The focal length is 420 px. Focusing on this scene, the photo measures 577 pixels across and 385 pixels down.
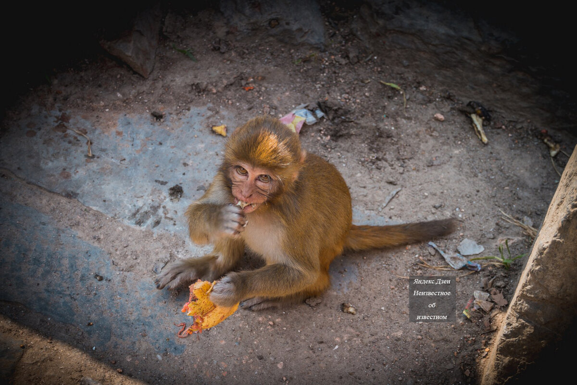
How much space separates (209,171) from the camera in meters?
4.65

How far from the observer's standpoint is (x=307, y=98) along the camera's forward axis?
17.9ft

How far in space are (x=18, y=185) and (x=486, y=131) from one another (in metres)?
5.44

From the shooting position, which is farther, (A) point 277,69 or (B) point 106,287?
(A) point 277,69

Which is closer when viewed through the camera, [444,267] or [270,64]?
[444,267]

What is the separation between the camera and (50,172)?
14.4 feet

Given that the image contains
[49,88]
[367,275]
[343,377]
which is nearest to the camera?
[343,377]

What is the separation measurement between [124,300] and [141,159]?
1.63m

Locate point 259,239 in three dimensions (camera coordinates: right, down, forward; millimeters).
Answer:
(-236, 387, 3436)

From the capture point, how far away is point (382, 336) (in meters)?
3.71

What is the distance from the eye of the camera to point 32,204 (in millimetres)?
4137

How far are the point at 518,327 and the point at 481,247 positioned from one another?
58.3 inches

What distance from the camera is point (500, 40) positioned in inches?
199

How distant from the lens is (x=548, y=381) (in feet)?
9.29

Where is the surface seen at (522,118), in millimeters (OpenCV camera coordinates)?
(2998, -950, 5324)

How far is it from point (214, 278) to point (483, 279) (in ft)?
8.42

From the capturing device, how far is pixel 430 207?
15.3ft

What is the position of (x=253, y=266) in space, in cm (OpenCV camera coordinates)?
(-35, 73, 414)

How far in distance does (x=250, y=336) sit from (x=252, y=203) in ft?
4.45

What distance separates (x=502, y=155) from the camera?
513 centimetres

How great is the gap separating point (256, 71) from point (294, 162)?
9.69 ft

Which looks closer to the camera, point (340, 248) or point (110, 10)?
point (340, 248)

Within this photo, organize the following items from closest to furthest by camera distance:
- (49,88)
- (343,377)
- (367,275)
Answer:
(343,377)
(367,275)
(49,88)
